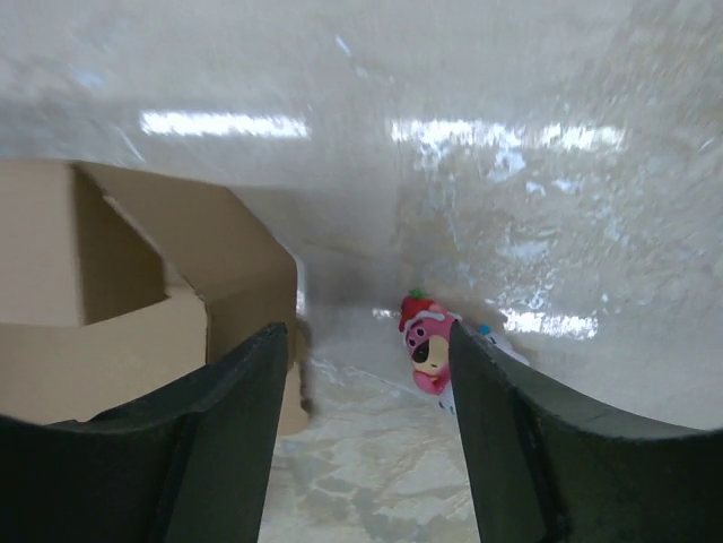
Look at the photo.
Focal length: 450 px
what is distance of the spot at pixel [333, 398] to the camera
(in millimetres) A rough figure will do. about 231 mm
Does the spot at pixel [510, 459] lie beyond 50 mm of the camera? yes
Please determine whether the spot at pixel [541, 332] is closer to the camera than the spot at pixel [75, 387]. yes
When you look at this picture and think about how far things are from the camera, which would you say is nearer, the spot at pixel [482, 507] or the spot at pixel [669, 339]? the spot at pixel [482, 507]
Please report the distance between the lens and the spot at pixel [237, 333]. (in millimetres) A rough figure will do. about 156 mm
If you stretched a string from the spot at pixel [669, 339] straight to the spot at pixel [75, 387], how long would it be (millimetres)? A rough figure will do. about 313 mm
